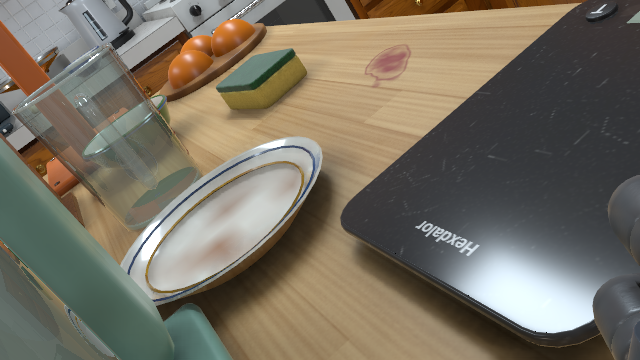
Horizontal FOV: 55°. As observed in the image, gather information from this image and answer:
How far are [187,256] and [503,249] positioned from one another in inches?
10.03

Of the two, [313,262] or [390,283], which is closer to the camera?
[390,283]

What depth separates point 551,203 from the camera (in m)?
0.246

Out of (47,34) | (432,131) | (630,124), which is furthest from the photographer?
(47,34)

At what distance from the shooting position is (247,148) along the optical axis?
56.1 cm

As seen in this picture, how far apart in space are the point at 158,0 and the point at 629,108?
8.163 ft

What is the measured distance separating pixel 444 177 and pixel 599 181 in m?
0.080

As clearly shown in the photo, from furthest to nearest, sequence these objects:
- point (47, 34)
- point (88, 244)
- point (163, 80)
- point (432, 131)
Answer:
point (47, 34) → point (163, 80) → point (432, 131) → point (88, 244)

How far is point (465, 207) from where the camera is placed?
276 mm

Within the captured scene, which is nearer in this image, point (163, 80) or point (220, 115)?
point (220, 115)

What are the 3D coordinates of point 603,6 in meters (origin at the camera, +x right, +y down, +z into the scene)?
(0.163, -0.100, 0.352)

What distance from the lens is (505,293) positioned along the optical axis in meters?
0.221

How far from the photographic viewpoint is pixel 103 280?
0.891ft

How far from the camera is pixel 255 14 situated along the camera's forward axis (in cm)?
211.7

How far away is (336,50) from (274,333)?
41.2 centimetres

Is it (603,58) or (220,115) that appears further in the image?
(220,115)

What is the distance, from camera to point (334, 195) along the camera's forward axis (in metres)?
0.394

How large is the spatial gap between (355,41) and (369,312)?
41.8 cm

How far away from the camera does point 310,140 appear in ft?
1.423

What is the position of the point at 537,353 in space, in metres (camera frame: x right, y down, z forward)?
(0.077, 0.061, 0.216)

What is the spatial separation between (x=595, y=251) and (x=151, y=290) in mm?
281

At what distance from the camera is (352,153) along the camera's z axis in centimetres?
43.0

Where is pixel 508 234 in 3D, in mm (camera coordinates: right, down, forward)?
(76, 22, 246)
